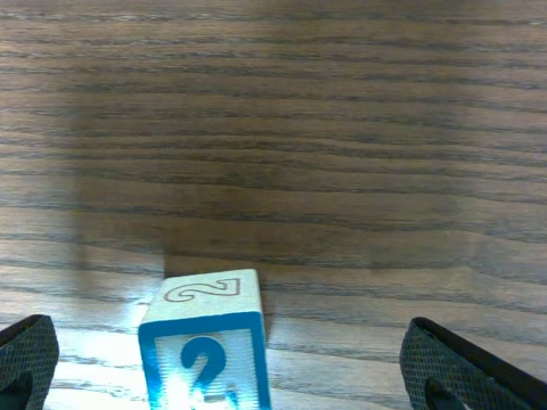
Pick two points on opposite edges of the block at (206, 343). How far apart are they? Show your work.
Real size ≈ 2.9 cm
Edges: (140, 349), (263, 338)
Size in pixels = √((263 - 140)² + (349 - 338)²) = 123 px
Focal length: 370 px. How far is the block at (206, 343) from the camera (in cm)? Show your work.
Depth = focal length × real size / size in pixels = 370 × 2.9 / 123 = 8.7 cm
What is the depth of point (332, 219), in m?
0.11
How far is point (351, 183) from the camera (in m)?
0.11
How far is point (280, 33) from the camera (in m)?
0.10
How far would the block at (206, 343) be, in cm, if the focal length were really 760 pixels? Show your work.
Depth = focal length × real size / size in pixels = 760 × 2.9 / 123 = 17.9 cm
